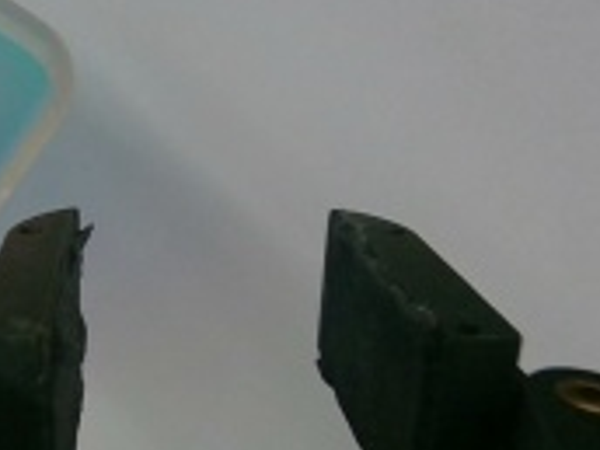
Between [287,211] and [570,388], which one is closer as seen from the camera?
[570,388]

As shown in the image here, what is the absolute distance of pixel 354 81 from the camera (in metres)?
0.297

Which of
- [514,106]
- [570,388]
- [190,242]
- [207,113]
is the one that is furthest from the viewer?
[514,106]

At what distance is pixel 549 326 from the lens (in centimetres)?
27.4

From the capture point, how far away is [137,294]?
25.0 centimetres

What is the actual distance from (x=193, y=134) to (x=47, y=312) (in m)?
0.206

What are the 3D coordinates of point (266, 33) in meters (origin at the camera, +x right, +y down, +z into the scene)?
(-0.014, -0.074, 0.298)

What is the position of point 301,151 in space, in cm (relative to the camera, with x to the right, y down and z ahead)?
(0.0, -2.7, 28.1)

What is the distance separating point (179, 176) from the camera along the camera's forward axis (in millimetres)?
269

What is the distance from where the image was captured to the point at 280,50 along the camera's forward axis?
0.296 meters

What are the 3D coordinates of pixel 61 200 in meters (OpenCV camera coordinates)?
(-0.084, -0.009, 0.256)

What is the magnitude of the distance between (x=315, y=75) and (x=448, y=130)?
0.172ft

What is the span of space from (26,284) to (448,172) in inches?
8.88

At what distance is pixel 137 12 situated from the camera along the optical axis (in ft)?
0.955

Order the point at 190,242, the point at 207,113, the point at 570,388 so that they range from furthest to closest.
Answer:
the point at 207,113 → the point at 190,242 → the point at 570,388

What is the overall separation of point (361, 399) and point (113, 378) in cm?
16.2

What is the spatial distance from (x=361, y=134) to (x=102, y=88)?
97 mm

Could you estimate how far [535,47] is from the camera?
0.317 m

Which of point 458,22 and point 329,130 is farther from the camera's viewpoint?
point 458,22

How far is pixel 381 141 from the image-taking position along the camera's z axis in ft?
0.948

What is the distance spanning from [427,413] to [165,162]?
204 mm

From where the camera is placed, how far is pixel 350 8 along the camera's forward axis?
30.9 cm
